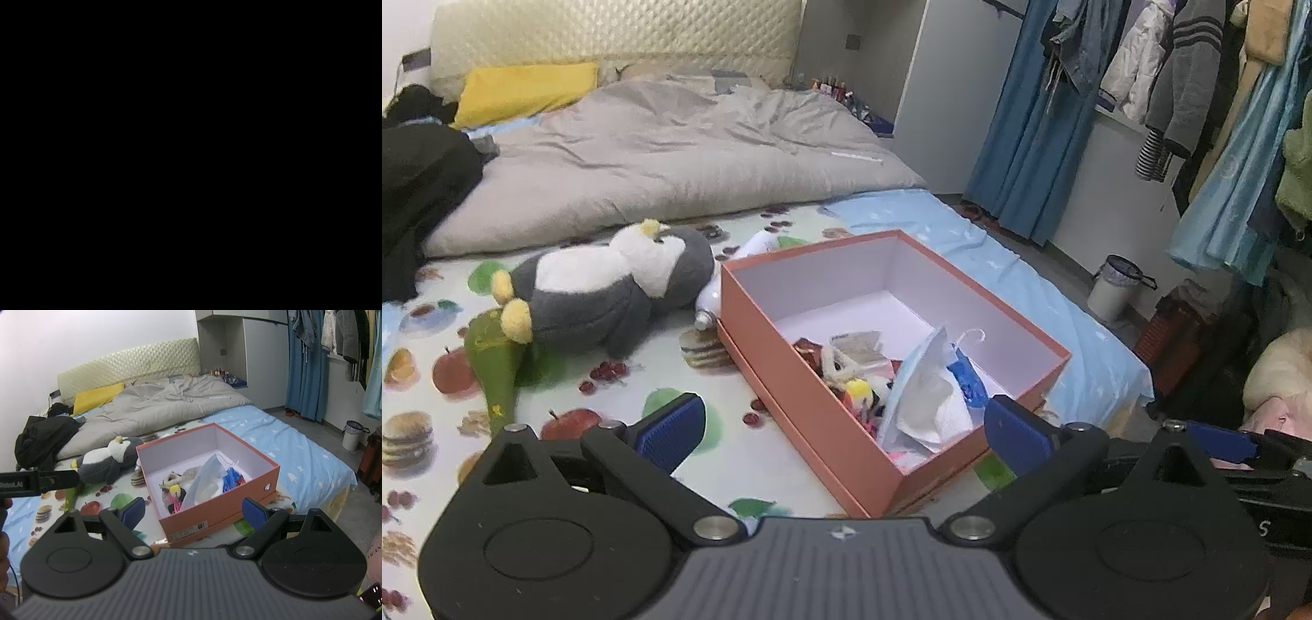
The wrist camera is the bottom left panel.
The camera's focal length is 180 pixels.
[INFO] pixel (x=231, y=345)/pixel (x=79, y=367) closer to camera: Pixel (x=79, y=367)
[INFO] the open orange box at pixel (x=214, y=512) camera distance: 0.37 m
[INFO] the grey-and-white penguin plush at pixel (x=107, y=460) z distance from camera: 0.61 m
